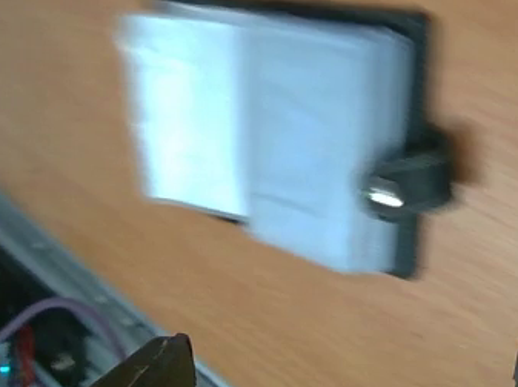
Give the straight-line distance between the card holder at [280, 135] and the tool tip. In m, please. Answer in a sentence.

From the end effector fingertips to the card holder at [280, 135] it is 0.164m.

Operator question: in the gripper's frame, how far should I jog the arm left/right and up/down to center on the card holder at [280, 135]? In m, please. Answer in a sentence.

In the end effector's frame, pointing the fingers straight at the card holder at [280, 135] calls for a shift of 0.031m to the left and 0.031m down.

